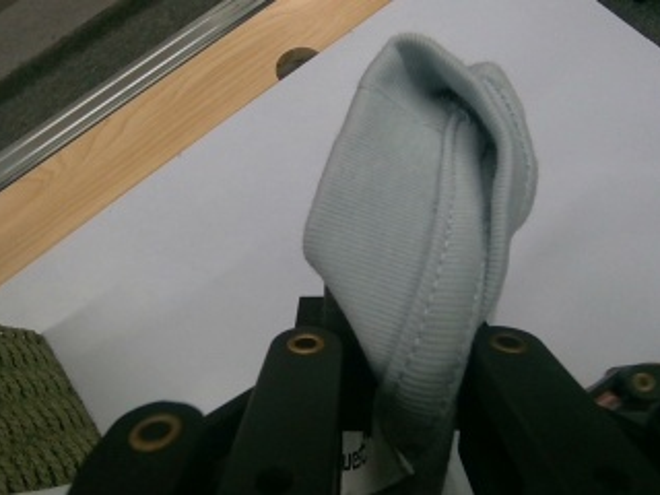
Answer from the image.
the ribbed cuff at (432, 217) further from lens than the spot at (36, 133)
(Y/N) N.
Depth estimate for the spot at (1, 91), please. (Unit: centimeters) Somewhere near 121cm.
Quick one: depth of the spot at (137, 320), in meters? Looks like 0.36m.
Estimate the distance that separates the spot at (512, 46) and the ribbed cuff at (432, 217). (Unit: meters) Roughly 0.41m.
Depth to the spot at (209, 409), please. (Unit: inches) Looks like 13in.
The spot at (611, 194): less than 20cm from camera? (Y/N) N.
